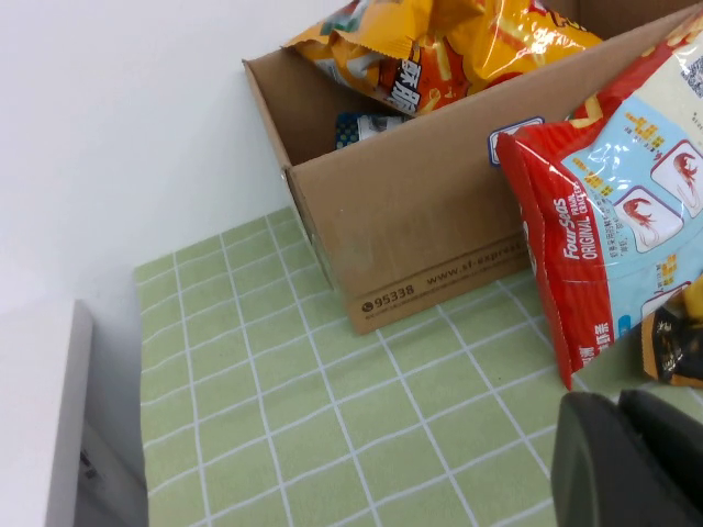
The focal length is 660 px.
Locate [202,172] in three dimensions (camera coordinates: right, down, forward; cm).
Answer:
(-13.4, -9.3, 61.4)

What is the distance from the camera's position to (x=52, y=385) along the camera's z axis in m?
0.553

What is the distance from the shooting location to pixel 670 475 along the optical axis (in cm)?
8.9

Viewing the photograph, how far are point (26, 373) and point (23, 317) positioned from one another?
0.089 metres

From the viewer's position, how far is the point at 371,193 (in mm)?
413

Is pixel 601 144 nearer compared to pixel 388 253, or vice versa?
pixel 601 144

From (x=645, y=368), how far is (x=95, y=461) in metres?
0.541

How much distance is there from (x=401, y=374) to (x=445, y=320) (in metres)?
0.057

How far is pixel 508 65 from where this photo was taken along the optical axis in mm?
473

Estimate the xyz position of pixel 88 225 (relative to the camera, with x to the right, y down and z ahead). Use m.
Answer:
(-0.238, -0.044, 0.613)

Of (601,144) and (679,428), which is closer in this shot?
(679,428)

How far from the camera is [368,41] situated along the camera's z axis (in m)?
0.435

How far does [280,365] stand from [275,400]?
0.034 m

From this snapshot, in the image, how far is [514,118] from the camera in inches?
16.13

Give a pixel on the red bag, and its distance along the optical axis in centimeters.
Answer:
[616, 219], 34.6 centimeters

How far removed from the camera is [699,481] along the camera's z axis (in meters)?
0.086

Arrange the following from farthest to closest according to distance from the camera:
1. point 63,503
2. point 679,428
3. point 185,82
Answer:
point 185,82 > point 63,503 > point 679,428

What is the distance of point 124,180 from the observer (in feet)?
1.958
